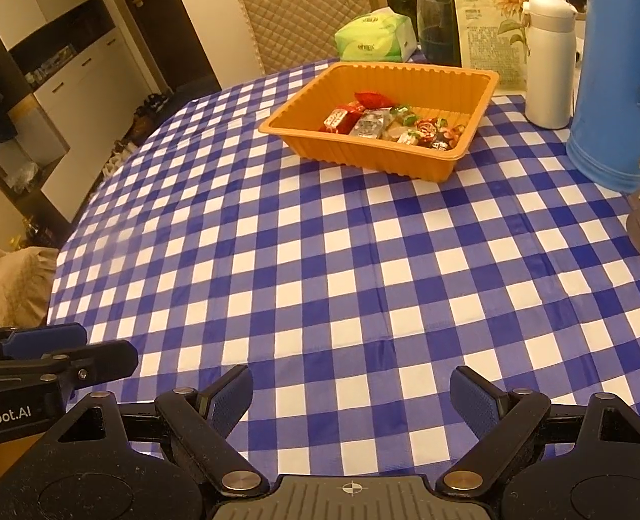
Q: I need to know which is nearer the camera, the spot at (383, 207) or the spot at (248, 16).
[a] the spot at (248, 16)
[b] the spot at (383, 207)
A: b
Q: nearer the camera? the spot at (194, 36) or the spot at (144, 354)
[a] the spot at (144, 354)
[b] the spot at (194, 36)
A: a
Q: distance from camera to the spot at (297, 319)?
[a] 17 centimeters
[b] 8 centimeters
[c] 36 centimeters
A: c
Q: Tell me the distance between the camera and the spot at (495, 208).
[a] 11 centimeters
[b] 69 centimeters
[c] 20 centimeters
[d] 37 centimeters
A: d
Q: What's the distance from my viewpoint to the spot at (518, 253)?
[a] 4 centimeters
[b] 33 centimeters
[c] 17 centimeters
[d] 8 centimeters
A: b
